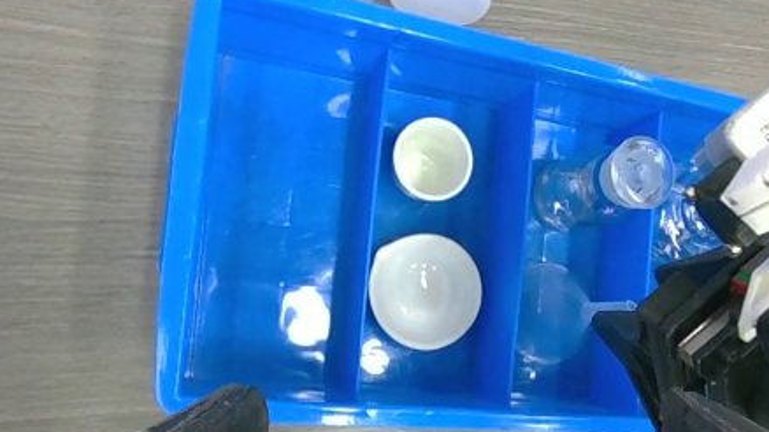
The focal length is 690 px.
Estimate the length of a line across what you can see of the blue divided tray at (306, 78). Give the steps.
True size ≈ 19.6 cm
Edges: (376, 424), (472, 30)
Size in the image = √((472 - 376)² + (424 - 30)²) = 406 px
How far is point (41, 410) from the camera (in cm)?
34.9
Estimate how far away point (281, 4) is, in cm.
30.8
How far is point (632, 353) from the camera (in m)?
0.314
